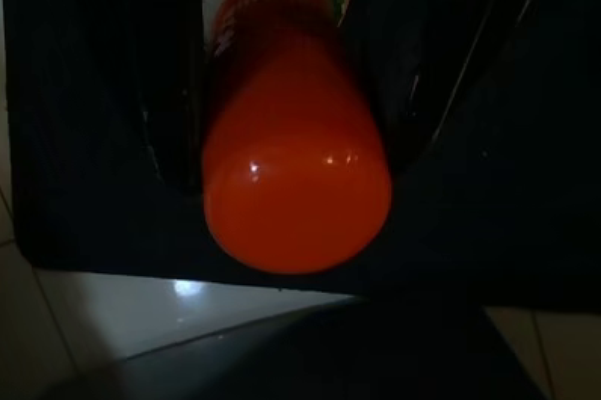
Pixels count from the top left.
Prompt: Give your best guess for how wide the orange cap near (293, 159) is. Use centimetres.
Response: 2.1

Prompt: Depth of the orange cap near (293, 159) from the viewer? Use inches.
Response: 2.8

